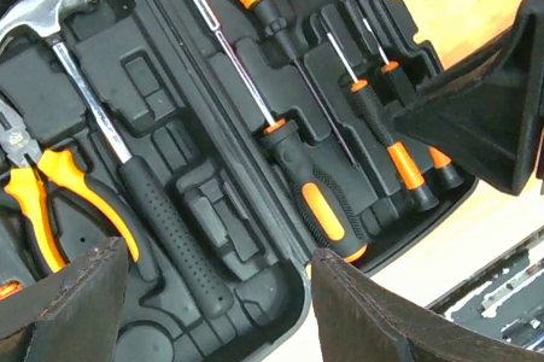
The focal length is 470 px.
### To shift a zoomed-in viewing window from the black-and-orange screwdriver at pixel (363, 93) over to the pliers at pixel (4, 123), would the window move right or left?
Left

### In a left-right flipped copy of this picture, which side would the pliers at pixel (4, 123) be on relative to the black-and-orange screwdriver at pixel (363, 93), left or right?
Right

